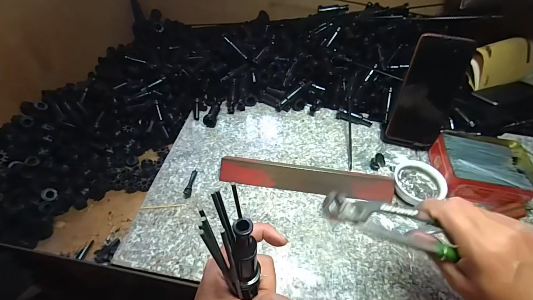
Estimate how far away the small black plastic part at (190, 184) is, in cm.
40.9
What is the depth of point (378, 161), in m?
0.430
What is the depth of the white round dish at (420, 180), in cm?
41.1
